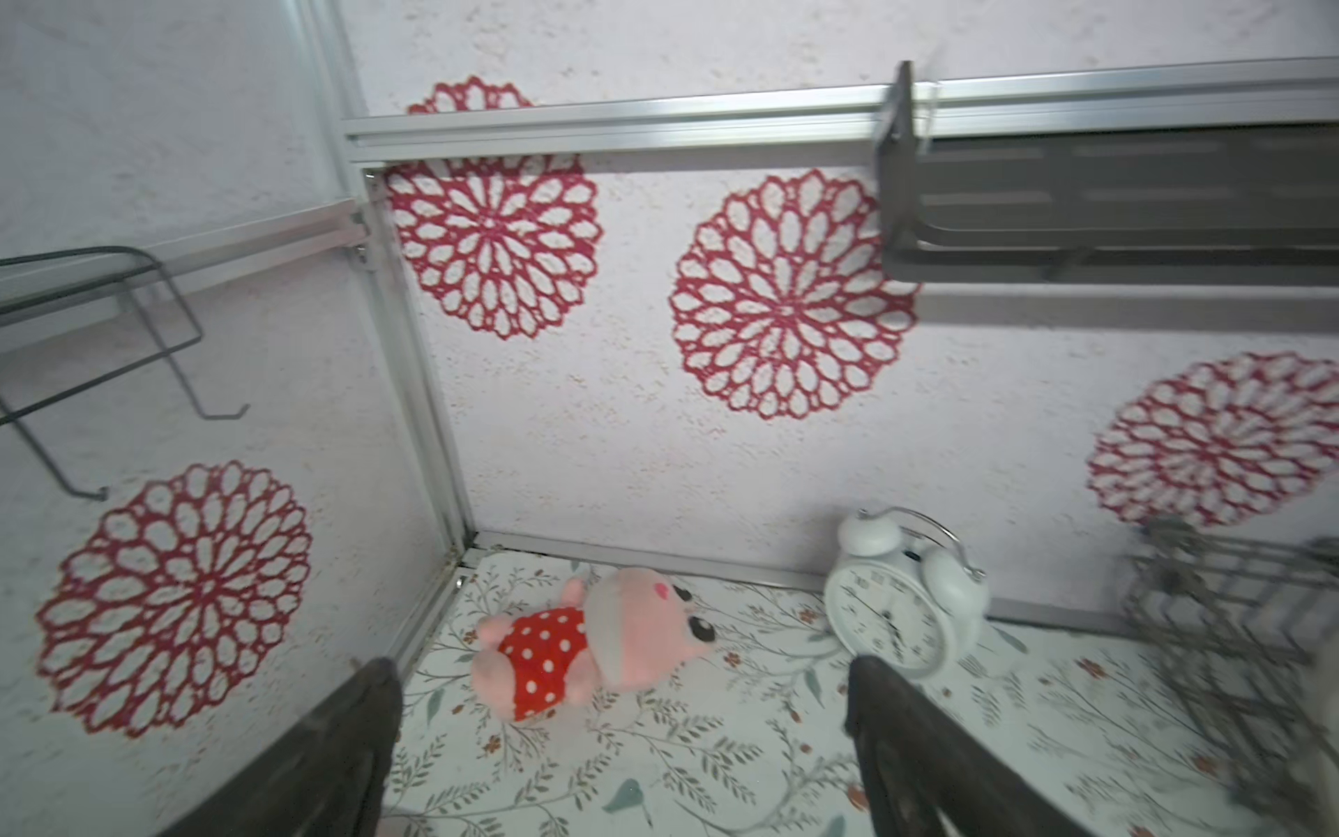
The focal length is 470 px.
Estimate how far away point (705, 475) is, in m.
0.516
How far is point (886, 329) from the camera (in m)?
0.404
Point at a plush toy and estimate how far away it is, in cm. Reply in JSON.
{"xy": [621, 635], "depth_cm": 38.3}
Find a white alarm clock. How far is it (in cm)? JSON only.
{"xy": [904, 594], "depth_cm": 38.1}
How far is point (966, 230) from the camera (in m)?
0.254
